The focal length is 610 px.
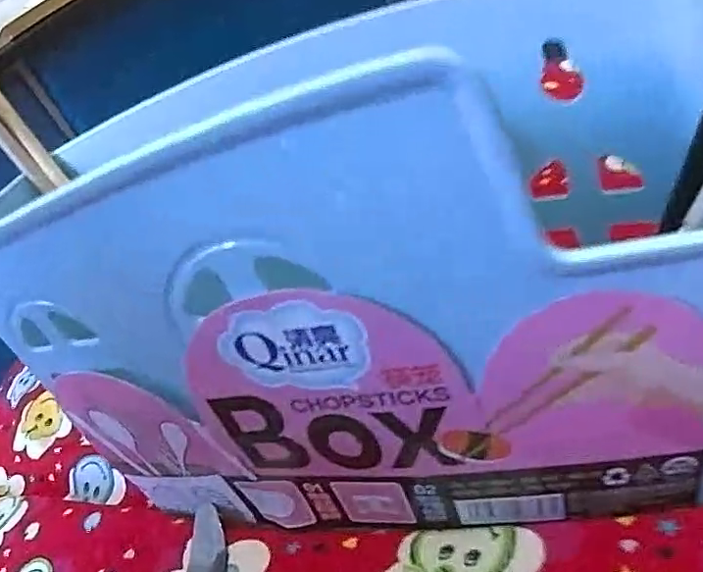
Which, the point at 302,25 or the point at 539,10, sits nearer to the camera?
the point at 539,10

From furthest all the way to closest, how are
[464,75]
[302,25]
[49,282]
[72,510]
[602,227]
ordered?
[302,25]
[72,510]
[602,227]
[49,282]
[464,75]

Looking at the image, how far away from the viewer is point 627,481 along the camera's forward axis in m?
0.119

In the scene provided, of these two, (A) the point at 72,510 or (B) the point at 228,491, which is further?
(A) the point at 72,510

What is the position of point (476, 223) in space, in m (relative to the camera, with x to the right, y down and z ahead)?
(0.019, -0.010, 0.090)

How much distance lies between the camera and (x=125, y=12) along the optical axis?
590 mm

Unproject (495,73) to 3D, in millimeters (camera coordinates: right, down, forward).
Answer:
(33, -52, 134)

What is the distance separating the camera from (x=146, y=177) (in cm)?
9.6

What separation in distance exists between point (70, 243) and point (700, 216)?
12.5 centimetres

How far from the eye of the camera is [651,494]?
0.394ft

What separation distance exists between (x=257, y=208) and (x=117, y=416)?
0.260 feet

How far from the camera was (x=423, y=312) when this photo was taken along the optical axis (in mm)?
102

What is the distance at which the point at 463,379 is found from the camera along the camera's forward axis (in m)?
0.110

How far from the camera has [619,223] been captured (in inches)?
5.76

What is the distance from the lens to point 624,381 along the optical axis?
0.103 meters

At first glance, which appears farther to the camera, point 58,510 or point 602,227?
point 58,510

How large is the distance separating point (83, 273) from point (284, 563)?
9.1 centimetres

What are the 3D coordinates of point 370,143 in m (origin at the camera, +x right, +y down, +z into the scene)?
(0.003, -0.021, 0.085)

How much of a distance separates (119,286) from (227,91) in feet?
0.218

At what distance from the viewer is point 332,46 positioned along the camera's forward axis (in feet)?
0.464

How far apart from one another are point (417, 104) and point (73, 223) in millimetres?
67

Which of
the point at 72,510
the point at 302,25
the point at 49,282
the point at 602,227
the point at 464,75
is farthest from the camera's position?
the point at 302,25

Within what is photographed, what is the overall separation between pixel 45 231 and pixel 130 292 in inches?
0.88
